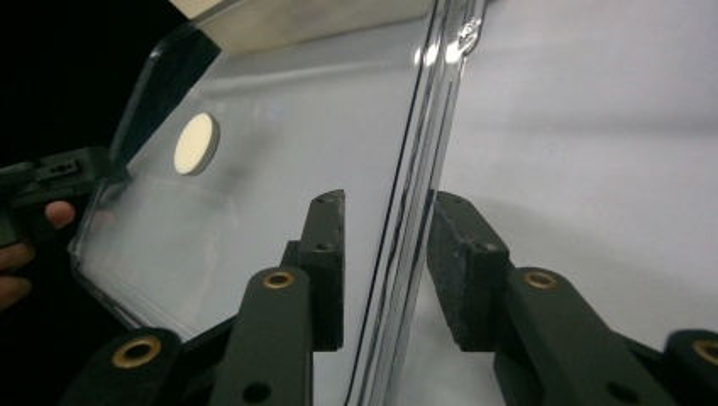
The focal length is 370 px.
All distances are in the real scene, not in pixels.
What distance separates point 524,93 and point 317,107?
0.124 metres

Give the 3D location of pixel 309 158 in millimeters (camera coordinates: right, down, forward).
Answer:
(-26, -24, 196)

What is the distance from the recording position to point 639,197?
83mm

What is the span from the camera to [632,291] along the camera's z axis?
0.075 meters

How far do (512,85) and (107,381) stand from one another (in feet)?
0.442

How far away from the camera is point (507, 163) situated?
0.360 feet

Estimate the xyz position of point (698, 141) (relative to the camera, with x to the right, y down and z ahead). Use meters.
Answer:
(0.090, -0.016, 0.097)

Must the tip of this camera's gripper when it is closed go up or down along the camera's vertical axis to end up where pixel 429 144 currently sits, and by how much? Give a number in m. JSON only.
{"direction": "up", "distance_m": 0.027}

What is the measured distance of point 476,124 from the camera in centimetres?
13.0

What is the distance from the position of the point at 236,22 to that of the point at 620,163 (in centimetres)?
29.2

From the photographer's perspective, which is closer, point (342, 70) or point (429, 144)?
point (429, 144)

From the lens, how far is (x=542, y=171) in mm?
99

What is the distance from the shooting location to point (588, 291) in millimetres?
80

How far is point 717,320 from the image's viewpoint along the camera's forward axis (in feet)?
0.217

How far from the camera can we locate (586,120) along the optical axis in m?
0.098

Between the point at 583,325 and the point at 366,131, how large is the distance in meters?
0.134

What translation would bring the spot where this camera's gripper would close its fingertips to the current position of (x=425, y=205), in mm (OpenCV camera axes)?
(13, -6, 4)

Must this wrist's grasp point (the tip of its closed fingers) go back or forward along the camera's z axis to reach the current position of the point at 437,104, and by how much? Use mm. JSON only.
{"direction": "forward", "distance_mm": 31}

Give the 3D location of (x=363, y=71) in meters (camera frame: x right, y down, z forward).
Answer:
(0.003, -0.072, 0.203)

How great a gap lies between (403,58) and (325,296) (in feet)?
0.495

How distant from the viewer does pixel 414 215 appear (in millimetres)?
115

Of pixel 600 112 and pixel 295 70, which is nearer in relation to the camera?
pixel 600 112

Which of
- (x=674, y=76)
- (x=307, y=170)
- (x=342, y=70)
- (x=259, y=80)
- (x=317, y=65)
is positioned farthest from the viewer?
(x=259, y=80)

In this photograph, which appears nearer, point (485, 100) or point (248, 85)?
point (485, 100)

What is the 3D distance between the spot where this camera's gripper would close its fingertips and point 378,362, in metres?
0.039

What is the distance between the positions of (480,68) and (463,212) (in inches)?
3.43

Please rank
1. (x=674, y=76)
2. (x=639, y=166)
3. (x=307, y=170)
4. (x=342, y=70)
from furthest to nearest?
(x=342, y=70) → (x=307, y=170) → (x=674, y=76) → (x=639, y=166)
